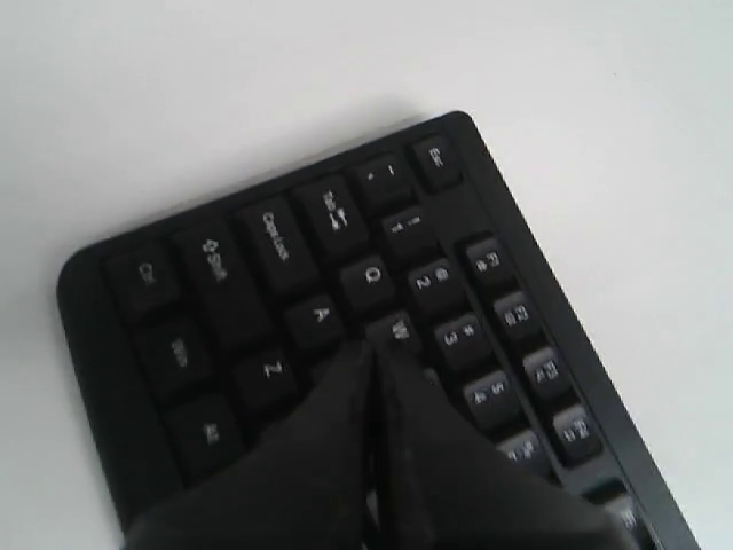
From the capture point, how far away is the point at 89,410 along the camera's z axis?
15.8 cm

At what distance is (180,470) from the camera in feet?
0.502

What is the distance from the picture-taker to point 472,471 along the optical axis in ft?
0.221

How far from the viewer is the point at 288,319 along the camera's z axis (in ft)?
0.535

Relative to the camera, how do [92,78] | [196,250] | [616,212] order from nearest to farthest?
1. [196,250]
2. [92,78]
3. [616,212]

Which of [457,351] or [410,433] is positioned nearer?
[410,433]

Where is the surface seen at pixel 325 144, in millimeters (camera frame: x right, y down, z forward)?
(-14, -38, 199)

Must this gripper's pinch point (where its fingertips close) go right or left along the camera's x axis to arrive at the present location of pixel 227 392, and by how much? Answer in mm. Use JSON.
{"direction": "left", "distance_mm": 40}

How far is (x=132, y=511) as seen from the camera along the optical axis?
0.152 meters

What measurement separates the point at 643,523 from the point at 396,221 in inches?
4.44

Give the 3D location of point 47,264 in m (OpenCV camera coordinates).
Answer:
(-0.097, 0.003, 0.174)

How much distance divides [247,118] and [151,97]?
3.2 centimetres

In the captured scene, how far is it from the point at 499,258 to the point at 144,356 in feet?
0.355

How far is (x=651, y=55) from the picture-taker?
23.3 centimetres

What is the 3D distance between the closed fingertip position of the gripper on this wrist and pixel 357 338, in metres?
0.046

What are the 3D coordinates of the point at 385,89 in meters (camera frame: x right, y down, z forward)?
(0.007, -0.060, 0.209)

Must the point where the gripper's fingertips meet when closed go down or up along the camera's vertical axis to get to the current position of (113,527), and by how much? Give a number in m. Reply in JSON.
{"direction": "down", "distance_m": 0.043}

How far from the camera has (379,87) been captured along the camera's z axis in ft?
0.684

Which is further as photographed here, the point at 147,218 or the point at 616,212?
the point at 616,212

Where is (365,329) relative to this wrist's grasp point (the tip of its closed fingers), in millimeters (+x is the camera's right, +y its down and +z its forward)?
(-1, -11, 45)

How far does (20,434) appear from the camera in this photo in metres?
0.161

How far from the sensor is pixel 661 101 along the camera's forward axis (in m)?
0.228

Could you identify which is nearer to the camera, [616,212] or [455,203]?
[455,203]

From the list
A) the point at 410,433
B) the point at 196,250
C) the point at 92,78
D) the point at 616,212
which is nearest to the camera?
the point at 410,433

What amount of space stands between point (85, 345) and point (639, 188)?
19.8 cm

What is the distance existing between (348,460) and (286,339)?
0.313 ft

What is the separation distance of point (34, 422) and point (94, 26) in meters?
0.130
